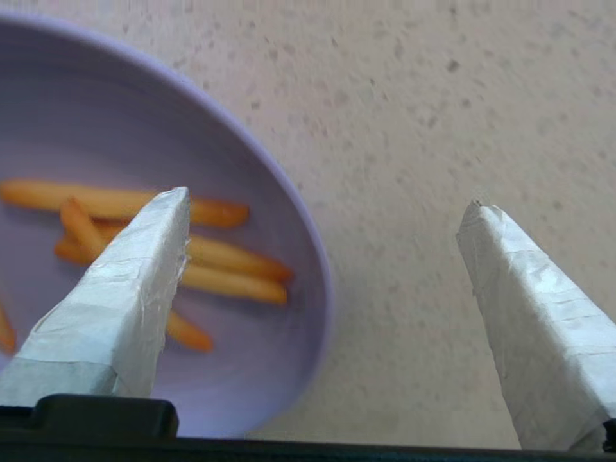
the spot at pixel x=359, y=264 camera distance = 17.6cm
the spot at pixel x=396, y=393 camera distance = 21.9cm
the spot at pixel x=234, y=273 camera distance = 16.7cm
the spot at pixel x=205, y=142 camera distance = 14.3cm
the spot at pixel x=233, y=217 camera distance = 15.6cm
